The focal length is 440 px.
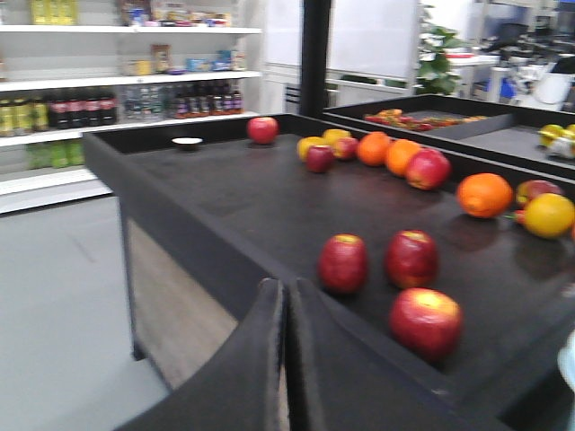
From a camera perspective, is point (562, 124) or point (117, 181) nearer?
point (117, 181)

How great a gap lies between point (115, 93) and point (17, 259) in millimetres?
1365

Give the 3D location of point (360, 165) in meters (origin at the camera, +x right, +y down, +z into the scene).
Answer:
(0.214, -0.101, 1.247)

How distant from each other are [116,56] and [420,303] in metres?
3.021

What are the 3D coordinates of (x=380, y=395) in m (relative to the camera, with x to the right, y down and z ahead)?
(0.015, 0.029, 0.068)

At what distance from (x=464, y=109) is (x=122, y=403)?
1714mm

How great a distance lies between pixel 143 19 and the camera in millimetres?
2839

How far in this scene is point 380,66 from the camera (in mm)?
2135

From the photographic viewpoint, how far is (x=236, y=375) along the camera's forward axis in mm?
73

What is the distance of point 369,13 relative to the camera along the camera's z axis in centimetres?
211.4

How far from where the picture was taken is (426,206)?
0.956 metres

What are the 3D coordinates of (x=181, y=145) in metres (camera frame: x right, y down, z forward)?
(-0.308, -0.168, 1.345)

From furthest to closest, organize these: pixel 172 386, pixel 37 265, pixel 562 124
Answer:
pixel 37 265, pixel 562 124, pixel 172 386

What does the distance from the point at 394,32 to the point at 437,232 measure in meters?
1.451

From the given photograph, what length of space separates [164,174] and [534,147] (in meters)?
1.146

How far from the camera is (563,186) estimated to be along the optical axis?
3.020 ft

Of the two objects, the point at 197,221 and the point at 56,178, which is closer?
the point at 197,221

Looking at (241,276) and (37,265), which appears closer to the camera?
(241,276)

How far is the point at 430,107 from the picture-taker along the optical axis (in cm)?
207.3

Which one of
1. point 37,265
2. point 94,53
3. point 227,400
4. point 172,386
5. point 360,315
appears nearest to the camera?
point 227,400

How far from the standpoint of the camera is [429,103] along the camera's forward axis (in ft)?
6.781

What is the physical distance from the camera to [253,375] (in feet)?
0.239

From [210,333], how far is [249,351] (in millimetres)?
875
